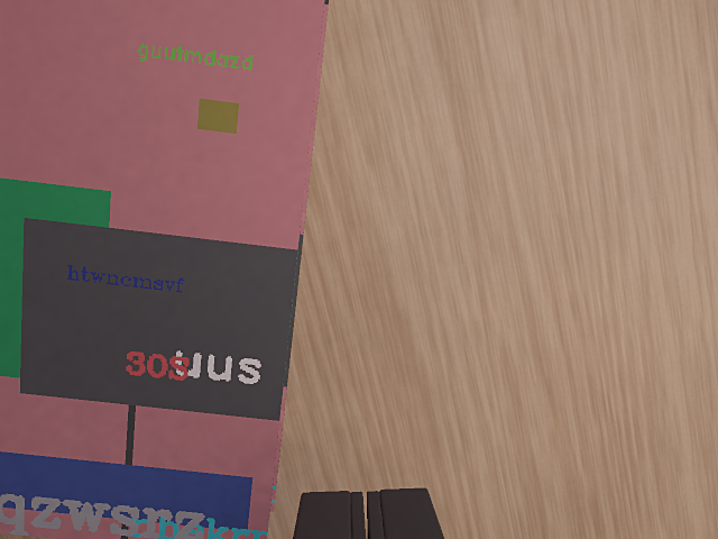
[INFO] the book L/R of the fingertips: Left
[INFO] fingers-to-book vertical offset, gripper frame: Up by 0.043 metres
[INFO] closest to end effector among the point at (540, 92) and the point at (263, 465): The point at (263, 465)
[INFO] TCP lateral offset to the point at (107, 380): Left by 0.054 metres
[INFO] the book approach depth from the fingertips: 0.027 metres
